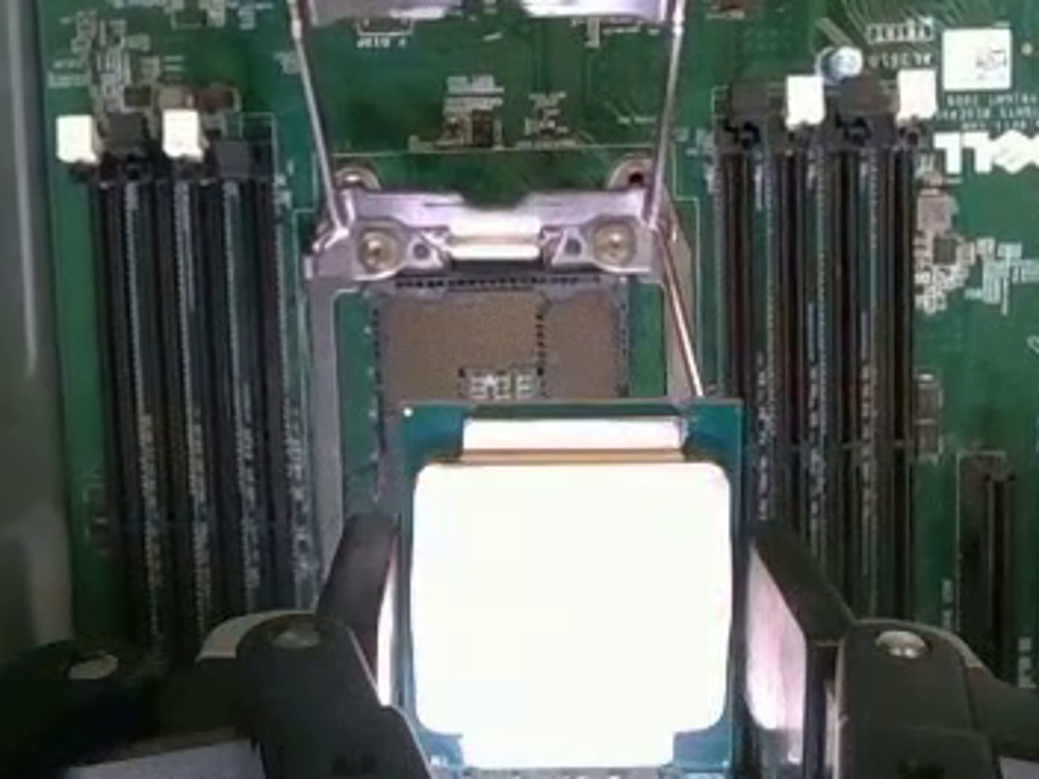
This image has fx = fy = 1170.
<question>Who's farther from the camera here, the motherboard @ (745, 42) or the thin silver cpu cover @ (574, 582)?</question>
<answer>motherboard</answer>
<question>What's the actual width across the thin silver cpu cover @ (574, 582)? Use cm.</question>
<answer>3.8</answer>
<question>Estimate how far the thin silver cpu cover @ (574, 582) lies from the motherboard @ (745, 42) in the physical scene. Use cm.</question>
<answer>12.4</answer>
